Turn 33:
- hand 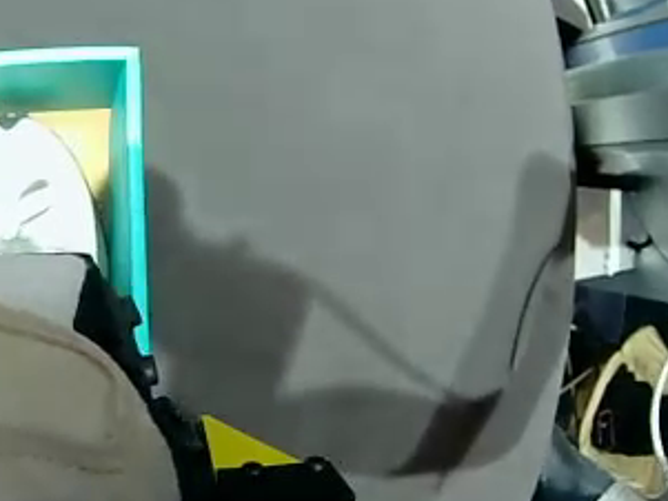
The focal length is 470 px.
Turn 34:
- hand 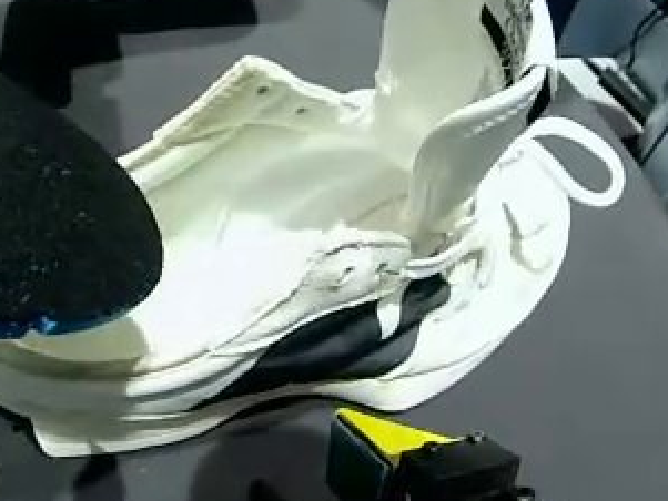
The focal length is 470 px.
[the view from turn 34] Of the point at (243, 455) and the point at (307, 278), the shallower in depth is the point at (307, 278).
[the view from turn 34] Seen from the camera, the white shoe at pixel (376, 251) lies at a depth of 12.3cm.
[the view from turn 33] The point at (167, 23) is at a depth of 36.2cm.
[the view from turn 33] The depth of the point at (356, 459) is 49.5cm.
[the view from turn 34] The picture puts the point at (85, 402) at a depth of 11.5cm.
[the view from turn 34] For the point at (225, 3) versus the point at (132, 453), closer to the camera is the point at (132, 453).
